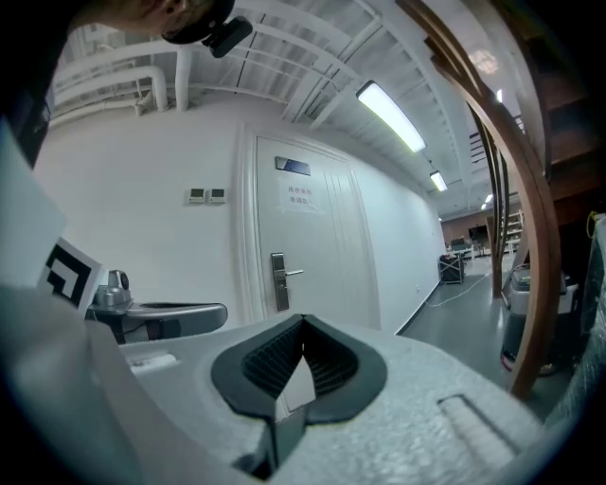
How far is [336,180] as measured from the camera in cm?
114.6

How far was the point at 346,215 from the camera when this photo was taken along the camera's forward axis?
1127 millimetres

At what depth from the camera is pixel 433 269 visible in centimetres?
221.8

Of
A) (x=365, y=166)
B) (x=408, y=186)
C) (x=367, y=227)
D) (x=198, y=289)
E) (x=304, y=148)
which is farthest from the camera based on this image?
(x=408, y=186)

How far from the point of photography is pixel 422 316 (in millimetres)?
1537

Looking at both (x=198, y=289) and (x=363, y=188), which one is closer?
(x=198, y=289)

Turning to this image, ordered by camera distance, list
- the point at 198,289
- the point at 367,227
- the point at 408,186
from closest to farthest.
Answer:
the point at 198,289 < the point at 367,227 < the point at 408,186

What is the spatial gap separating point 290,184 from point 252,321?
85.7cm

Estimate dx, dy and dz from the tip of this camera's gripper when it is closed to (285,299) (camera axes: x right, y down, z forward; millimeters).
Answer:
(-97, 271, 671)

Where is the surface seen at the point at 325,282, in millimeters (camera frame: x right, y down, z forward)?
(143, 268, 931)

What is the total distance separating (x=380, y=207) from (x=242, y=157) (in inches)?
54.36

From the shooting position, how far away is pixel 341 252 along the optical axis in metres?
1.040

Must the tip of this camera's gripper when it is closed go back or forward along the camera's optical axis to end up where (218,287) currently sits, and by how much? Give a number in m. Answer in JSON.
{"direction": "forward", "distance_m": 0.513}

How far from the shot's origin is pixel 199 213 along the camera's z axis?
624 millimetres

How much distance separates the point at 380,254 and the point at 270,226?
1.073 m

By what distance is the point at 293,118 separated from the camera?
999 millimetres

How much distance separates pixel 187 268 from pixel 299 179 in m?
0.865

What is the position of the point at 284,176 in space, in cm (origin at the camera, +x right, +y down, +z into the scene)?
(-12.9, -44.3, 90.8)

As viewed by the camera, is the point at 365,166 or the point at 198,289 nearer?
the point at 198,289

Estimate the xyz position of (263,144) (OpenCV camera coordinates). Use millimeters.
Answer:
(-280, -685, 869)

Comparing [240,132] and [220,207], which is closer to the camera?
[220,207]

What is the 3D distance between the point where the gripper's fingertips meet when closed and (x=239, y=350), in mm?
56

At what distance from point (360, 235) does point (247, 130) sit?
1189 millimetres

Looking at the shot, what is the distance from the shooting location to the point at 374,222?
4.345 ft

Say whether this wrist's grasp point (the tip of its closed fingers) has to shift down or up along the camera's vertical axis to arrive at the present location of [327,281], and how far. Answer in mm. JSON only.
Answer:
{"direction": "down", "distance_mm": 211}

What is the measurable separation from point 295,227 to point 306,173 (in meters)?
0.437

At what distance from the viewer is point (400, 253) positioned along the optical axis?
1521 mm
